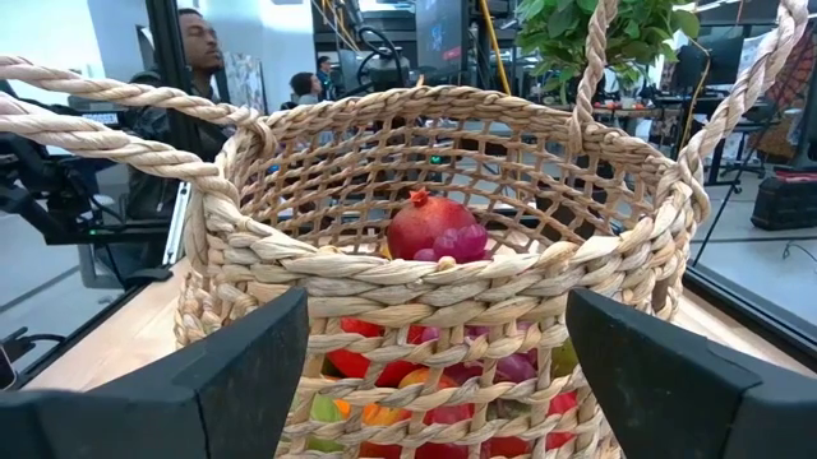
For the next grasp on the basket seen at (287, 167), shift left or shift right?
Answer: Hmm, left.
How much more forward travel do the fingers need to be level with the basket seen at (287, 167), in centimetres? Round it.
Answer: 22 centimetres more.
